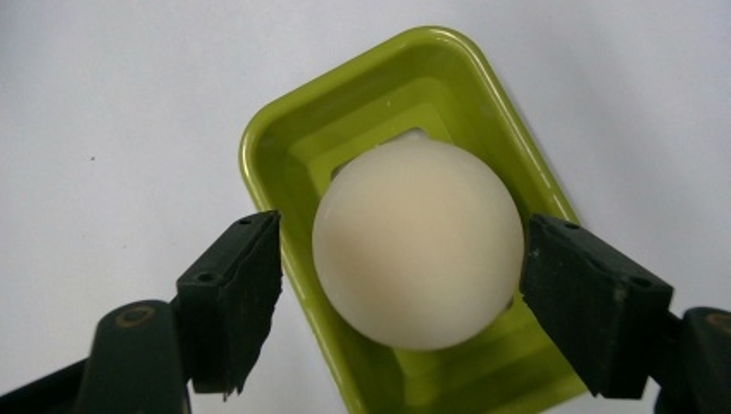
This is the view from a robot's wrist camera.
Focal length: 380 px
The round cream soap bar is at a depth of 4 in.
